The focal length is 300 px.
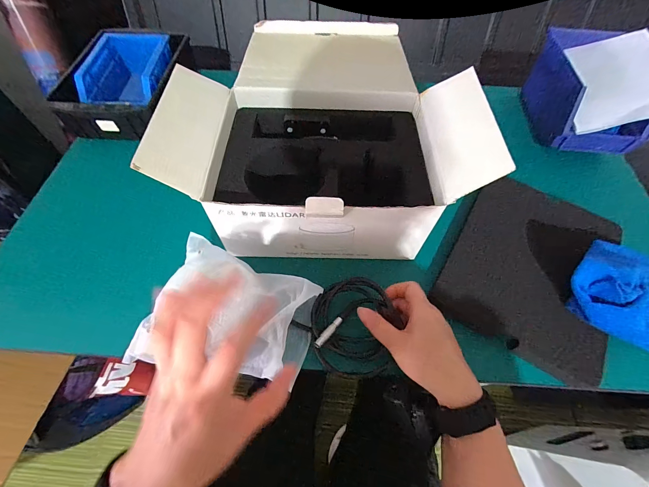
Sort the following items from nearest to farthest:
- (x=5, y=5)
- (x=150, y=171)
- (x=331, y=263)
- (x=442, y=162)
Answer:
(x=150, y=171) < (x=442, y=162) < (x=331, y=263) < (x=5, y=5)

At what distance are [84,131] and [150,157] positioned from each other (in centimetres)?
33.9

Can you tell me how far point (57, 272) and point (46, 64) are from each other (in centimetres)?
107.4

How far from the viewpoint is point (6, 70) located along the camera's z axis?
114.2 cm

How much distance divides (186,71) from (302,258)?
0.989ft

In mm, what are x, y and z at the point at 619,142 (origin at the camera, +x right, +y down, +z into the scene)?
(501, -171, 502)

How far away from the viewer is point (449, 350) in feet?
0.96

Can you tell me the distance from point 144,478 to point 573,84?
0.72 meters

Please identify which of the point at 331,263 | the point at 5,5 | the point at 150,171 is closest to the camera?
the point at 150,171

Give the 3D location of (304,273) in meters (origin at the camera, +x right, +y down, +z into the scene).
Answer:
(-0.030, 0.046, 0.446)

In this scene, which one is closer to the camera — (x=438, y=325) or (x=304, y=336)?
(x=438, y=325)

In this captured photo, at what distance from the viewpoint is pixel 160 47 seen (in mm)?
566

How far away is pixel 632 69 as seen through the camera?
19.14 inches

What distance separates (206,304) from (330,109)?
35.2cm

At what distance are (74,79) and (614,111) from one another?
0.90 m

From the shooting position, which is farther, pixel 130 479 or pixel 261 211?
pixel 261 211

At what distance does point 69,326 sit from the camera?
0.57 m

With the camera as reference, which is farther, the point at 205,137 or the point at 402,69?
the point at 402,69

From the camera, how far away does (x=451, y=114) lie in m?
0.36

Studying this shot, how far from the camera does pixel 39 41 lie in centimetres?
105.5

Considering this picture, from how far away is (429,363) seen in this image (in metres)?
0.29

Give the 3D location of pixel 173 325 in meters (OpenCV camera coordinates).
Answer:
(-0.105, 0.057, 0.206)

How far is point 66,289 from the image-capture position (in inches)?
21.66
